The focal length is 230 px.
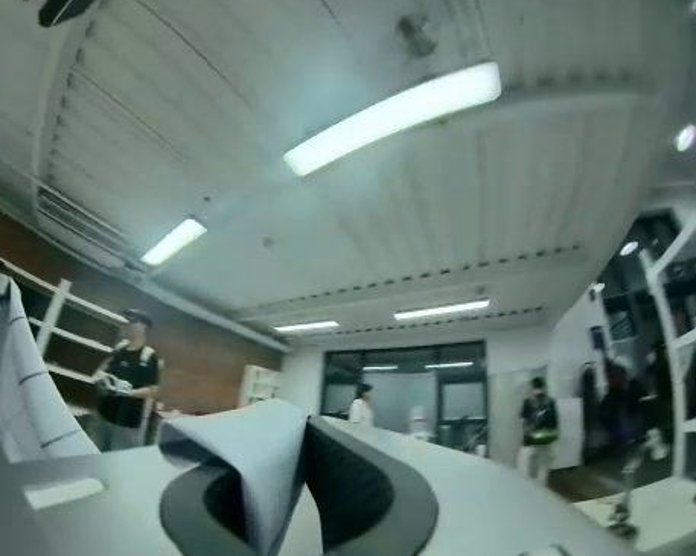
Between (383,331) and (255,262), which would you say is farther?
(383,331)

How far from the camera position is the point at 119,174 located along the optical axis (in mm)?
1438

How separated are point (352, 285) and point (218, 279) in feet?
6.659

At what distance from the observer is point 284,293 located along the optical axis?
3.490m

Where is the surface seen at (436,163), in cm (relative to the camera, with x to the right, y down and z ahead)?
(66.3, -84.2, 162.6)

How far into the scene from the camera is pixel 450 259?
261.9 centimetres

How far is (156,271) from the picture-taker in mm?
2595

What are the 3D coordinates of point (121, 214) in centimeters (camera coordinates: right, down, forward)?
(-251.0, -82.1, 183.7)

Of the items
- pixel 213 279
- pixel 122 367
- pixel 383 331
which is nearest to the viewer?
pixel 122 367

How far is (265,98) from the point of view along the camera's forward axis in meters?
1.203

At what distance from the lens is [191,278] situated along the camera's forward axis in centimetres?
310.3

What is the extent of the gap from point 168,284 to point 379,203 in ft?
11.145

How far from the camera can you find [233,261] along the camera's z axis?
275.5 cm

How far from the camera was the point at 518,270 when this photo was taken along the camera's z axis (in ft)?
8.217

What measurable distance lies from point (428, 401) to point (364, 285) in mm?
2609

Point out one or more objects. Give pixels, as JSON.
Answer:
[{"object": "cloth", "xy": [0, 361]}]

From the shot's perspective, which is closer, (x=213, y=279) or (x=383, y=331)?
(x=213, y=279)

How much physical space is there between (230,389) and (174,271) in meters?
2.508
